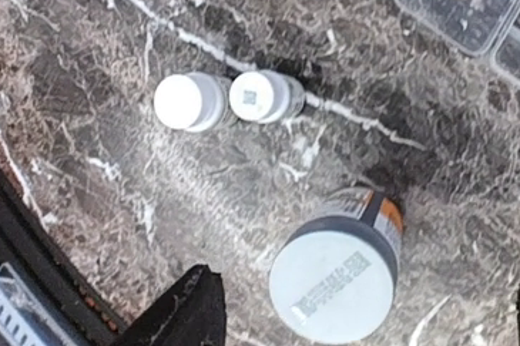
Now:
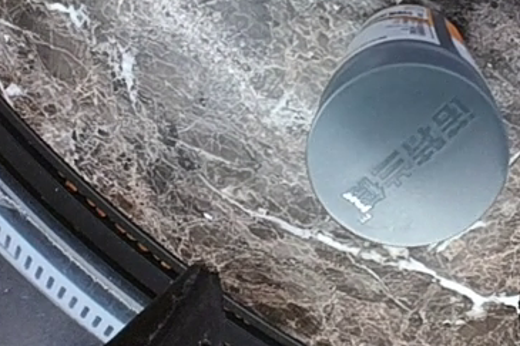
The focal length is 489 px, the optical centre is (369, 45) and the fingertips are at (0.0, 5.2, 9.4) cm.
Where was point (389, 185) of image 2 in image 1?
[319, 303]
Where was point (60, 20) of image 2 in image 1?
[96, 172]
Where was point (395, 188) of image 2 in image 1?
[322, 305]
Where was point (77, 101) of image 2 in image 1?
[104, 236]
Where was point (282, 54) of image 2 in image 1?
[266, 218]
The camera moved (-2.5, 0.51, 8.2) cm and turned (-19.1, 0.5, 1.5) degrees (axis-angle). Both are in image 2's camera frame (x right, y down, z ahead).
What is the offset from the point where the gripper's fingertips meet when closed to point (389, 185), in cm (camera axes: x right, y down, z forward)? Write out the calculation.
Match in image 1: (319, 303)
Lens distortion: too large to triangulate
Depth ≈ 11.8 cm
Right of the camera = (x - centre x) × depth / focal length = (389 - 369) × 11.8 / 489 = 0.5 cm
Down from the camera = (y - centre y) × depth / focal length = (185 - 45) × 11.8 / 489 = 3.4 cm
From the fingertips = (right, down, depth) - fingertips = (0.5, 3.4, 11.8) - (0.0, 5.2, 9.4) = (0.5, -1.8, 2.4) cm
Between the fingers? no
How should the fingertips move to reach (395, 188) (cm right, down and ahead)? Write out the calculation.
Match in image 1: (322, 305)
Lens distortion: too large to triangulate
Depth ≈ 11.8 cm
Right of the camera ≈ 0.6 cm
Down from the camera ≈ 3.6 cm
From the fingertips = (right, down, depth) - fingertips = (0.6, 3.6, 11.8) - (0.0, 5.2, 9.4) = (0.6, -1.6, 2.4) cm
Between the fingers? no
